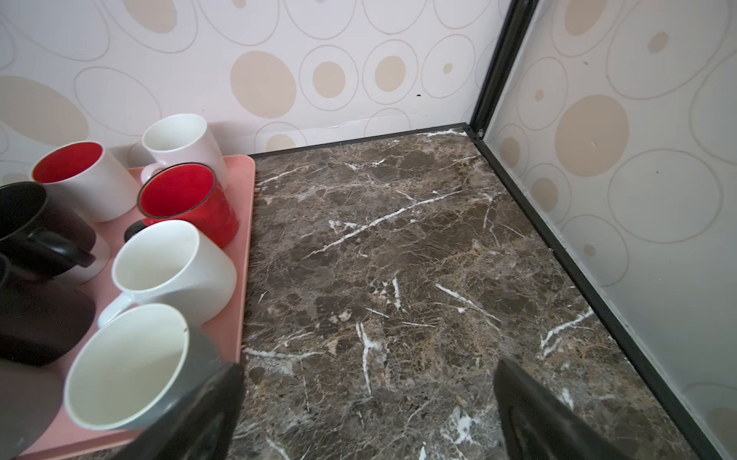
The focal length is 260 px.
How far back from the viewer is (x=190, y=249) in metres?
0.298

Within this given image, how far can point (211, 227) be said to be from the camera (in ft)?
1.074

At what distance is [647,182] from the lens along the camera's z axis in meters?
0.307

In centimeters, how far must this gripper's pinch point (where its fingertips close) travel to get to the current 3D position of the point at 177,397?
18.8

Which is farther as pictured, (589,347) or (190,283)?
(589,347)

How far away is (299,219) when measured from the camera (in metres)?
0.398

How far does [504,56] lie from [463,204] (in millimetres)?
271

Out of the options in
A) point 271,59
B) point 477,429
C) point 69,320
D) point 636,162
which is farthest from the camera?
point 271,59

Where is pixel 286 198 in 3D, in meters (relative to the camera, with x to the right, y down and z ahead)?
(-0.134, -0.044, 0.423)

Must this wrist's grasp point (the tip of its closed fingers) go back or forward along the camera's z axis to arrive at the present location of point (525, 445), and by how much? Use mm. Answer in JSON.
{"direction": "back", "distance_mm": 17}

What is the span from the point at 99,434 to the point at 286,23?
510 mm

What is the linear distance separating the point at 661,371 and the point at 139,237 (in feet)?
2.047

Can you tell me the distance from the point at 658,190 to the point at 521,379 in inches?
14.78

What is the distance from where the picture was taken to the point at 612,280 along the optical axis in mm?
364

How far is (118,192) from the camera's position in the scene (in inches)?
14.78

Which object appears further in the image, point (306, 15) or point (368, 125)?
point (368, 125)

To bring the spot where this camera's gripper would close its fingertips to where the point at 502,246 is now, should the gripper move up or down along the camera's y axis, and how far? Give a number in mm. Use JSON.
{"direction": "up", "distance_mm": 25}

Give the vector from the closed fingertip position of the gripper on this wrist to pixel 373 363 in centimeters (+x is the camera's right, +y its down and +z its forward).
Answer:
(0.6, 9.1, 19.2)

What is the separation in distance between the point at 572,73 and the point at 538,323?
1.102ft

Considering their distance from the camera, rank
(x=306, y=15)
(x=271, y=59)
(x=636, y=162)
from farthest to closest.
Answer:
(x=271, y=59) > (x=306, y=15) > (x=636, y=162)

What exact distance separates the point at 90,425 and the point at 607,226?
571 mm

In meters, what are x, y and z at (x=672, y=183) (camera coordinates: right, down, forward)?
(0.338, -0.047, 0.286)

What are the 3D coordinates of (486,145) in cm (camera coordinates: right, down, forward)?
(26.0, -17.0, 56.8)

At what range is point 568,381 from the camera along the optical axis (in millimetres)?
276

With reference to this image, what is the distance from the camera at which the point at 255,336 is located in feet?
0.994

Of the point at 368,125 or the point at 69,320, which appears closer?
the point at 69,320

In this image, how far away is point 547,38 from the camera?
0.400m
